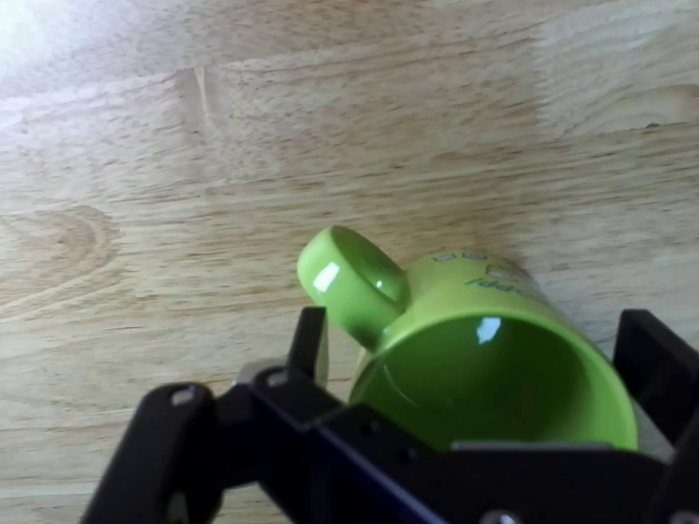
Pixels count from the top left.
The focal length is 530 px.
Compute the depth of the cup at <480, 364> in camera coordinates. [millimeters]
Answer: 229mm.
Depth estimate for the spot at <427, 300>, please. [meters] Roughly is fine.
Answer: 0.16m.
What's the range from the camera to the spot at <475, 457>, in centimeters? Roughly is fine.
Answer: 9cm.
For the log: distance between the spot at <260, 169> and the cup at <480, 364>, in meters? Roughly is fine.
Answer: 0.13m.
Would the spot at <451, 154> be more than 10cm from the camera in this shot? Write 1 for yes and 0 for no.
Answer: 1
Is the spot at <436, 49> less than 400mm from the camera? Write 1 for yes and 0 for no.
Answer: 1
